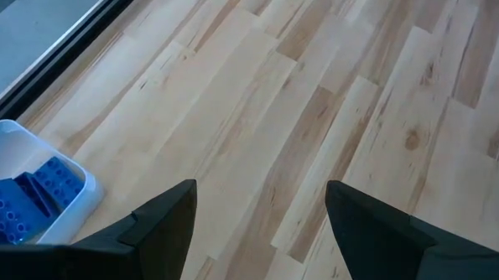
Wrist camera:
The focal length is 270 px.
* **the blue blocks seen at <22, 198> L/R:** left
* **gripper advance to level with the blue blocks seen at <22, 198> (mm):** 156
